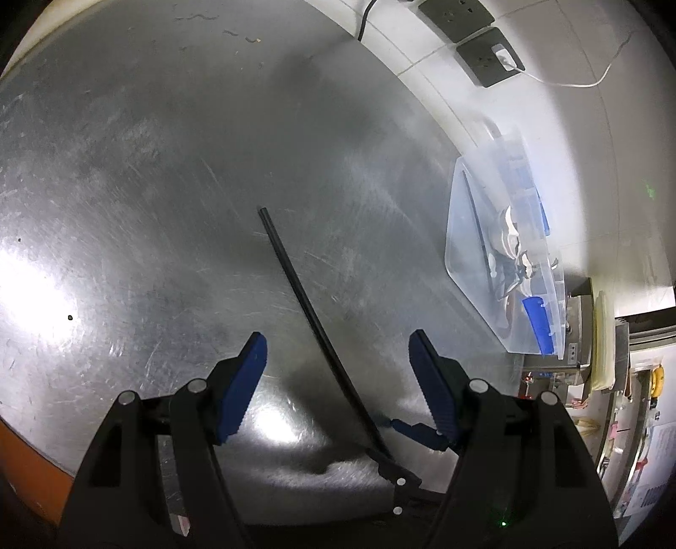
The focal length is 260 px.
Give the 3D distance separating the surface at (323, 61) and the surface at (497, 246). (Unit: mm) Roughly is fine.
453
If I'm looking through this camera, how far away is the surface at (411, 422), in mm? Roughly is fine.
245
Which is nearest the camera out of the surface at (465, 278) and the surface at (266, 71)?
surface at (266, 71)
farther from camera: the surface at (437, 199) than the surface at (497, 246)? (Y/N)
N.
